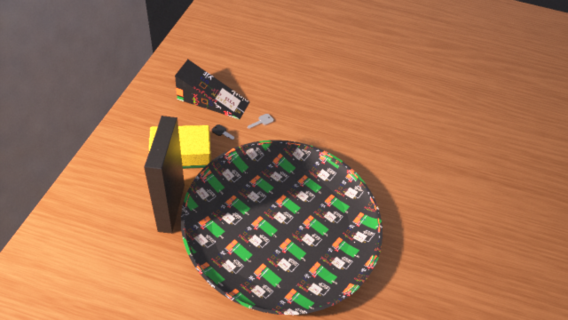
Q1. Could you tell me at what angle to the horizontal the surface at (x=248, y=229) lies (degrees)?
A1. 0°

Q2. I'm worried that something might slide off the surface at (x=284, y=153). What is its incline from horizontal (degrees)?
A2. 26°

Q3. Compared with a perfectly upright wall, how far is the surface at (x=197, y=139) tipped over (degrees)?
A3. 90°

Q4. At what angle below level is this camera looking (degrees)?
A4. 50°

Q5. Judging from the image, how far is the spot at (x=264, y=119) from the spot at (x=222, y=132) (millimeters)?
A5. 77 mm

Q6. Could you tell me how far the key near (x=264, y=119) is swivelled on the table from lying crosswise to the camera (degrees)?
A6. 36°

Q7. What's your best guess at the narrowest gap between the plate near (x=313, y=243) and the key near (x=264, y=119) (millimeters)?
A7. 55 mm

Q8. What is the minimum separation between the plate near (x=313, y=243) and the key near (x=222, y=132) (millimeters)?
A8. 40 mm

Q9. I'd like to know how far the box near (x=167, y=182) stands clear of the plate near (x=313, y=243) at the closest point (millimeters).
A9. 9 mm

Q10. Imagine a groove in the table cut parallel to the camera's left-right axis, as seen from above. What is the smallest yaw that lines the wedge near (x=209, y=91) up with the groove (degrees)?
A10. 19°

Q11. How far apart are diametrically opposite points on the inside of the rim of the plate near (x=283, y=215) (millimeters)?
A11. 268 mm

